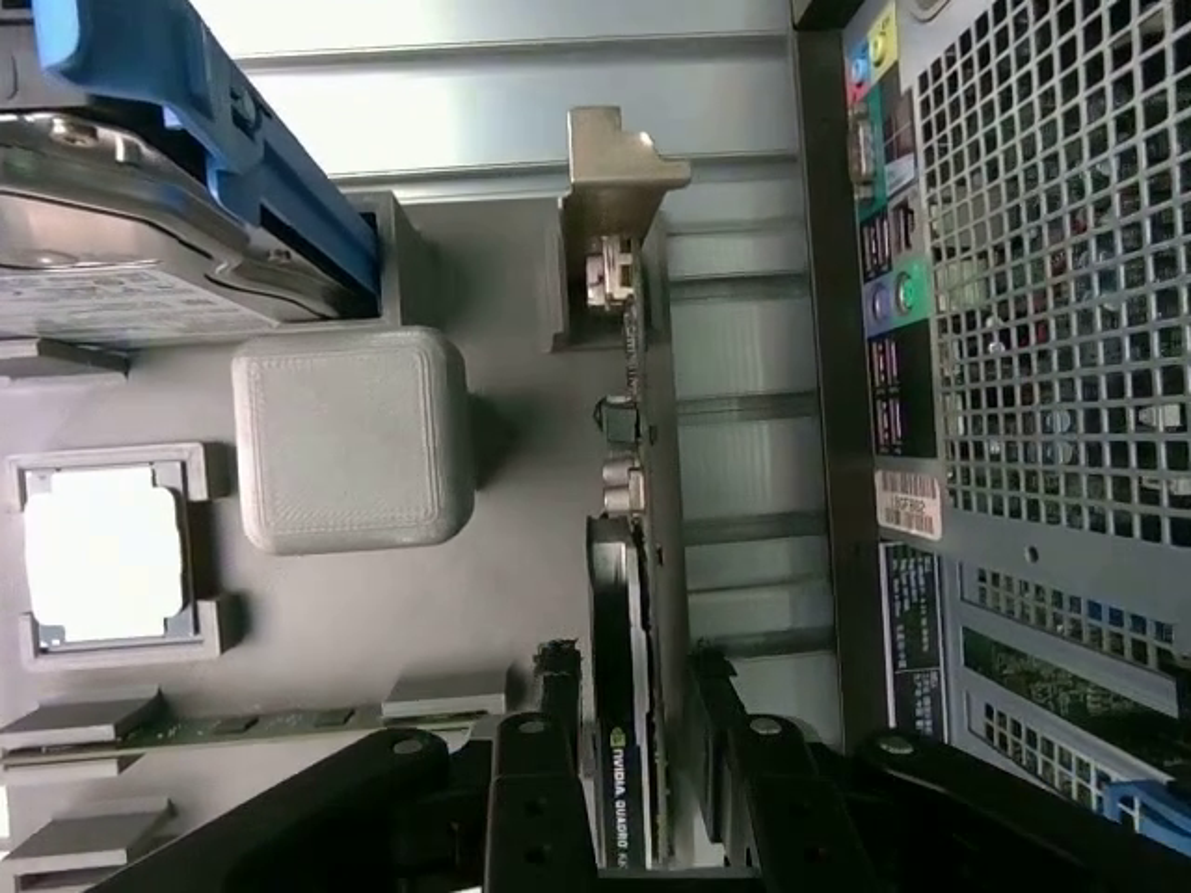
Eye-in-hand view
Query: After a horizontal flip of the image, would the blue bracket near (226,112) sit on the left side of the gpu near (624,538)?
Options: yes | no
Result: no
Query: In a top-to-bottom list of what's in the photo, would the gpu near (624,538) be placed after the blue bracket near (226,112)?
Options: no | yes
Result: yes
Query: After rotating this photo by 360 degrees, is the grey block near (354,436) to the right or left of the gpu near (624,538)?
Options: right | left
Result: left
